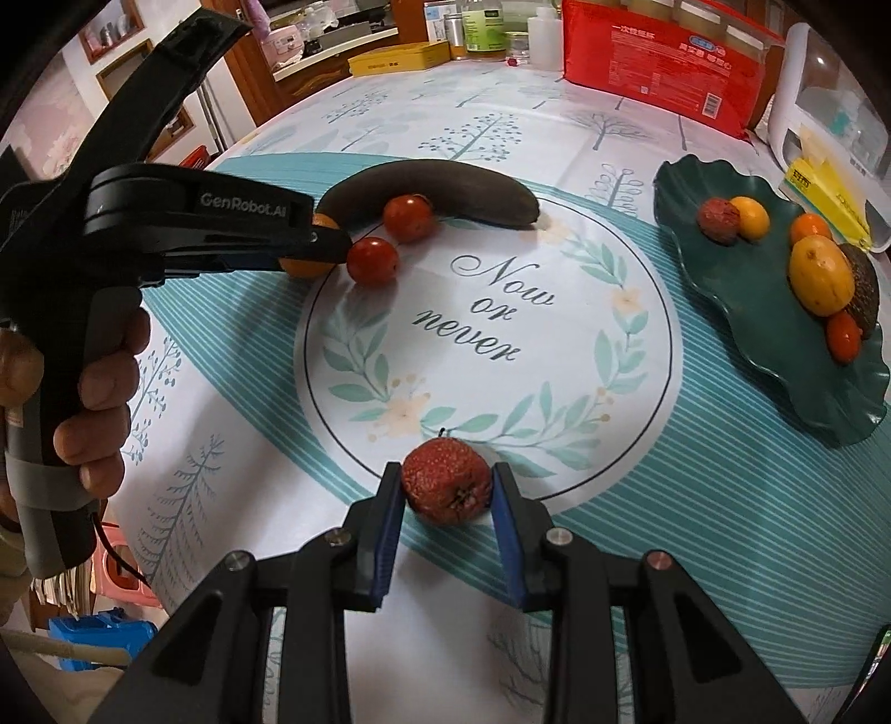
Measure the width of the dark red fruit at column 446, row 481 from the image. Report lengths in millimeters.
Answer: About 29 mm
